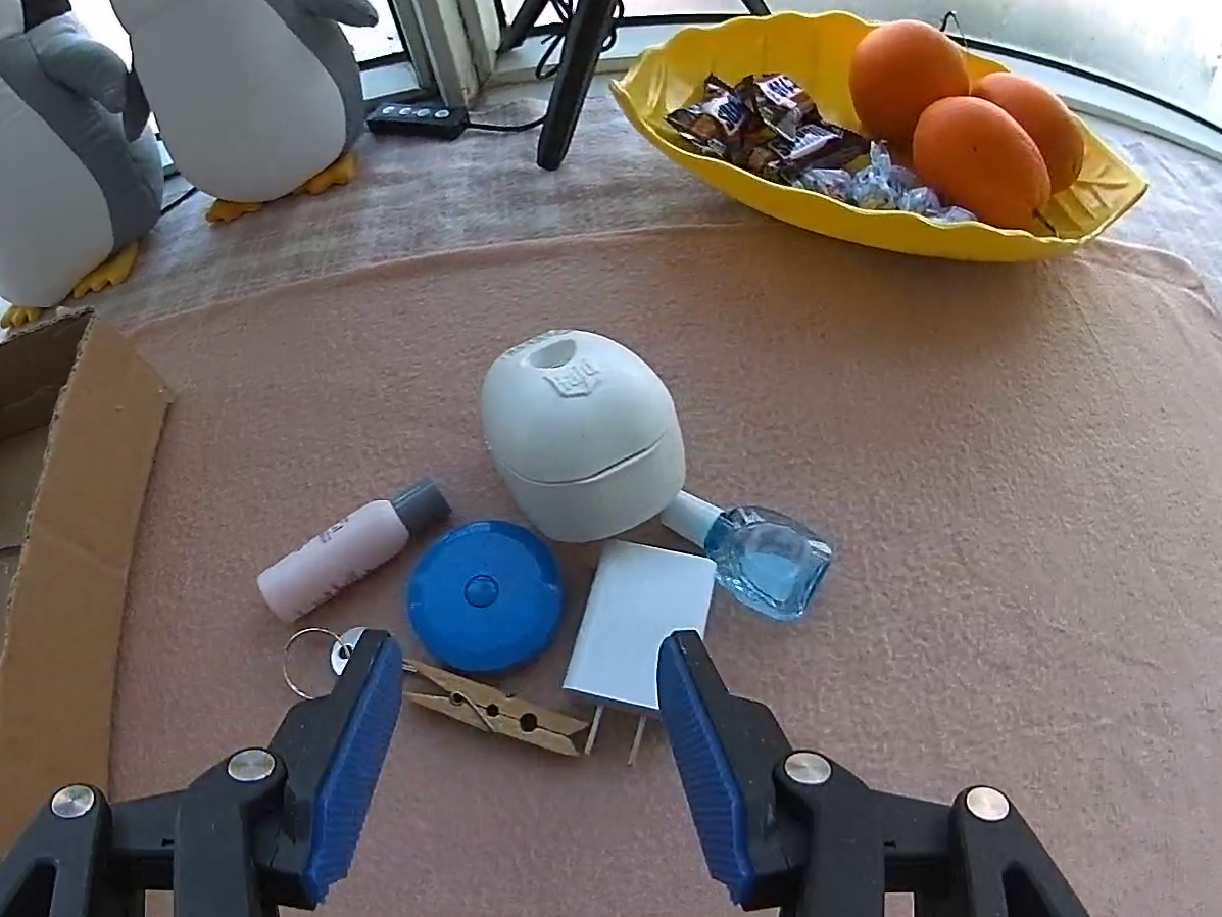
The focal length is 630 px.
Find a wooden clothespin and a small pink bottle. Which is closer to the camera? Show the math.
Wooden clothespin: pixel (495, 719), depth ≈ 17.4 cm
Small pink bottle: pixel (347, 556), depth ≈ 20.2 cm
Compare the depths: 17.4 < 20.2
Closer to the camera: wooden clothespin
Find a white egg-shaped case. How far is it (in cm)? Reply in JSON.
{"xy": [582, 438], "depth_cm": 16.2}
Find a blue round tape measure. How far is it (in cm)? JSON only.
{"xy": [485, 596], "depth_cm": 19.1}
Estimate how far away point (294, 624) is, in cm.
21.0
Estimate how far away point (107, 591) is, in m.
0.209
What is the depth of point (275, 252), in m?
0.316
